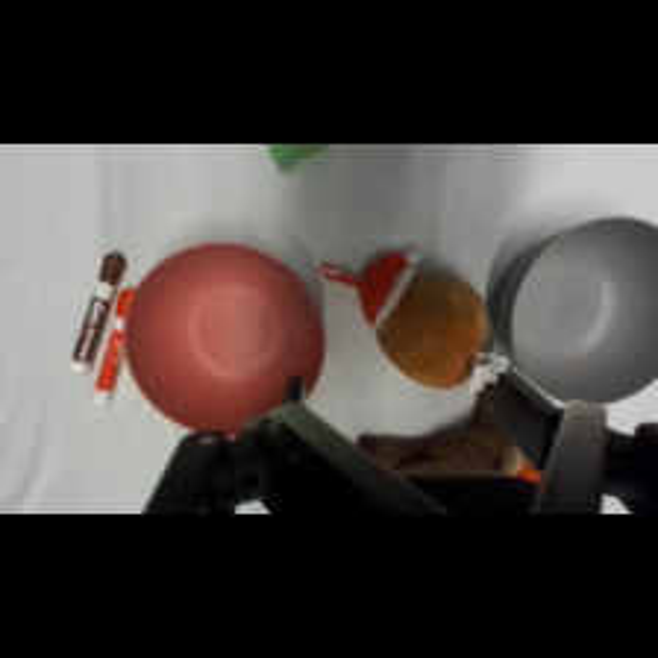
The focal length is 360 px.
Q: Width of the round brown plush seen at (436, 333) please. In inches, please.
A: 3.2
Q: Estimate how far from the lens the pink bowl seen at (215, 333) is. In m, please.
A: 0.365
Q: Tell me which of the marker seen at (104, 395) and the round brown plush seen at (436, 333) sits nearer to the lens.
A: round brown plush
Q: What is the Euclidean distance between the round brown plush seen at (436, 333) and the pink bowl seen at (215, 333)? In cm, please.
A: 21.7
